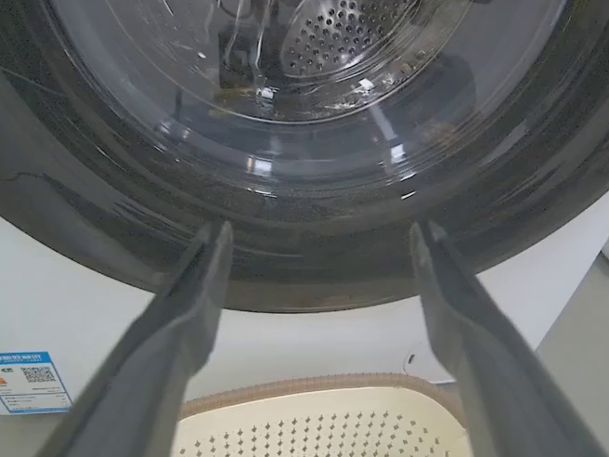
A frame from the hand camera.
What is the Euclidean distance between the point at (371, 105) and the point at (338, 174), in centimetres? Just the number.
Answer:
5.9
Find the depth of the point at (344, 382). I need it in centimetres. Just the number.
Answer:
41.6
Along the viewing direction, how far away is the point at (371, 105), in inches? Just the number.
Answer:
13.5
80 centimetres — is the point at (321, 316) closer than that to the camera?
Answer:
yep
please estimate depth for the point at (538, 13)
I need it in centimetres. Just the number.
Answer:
28.4
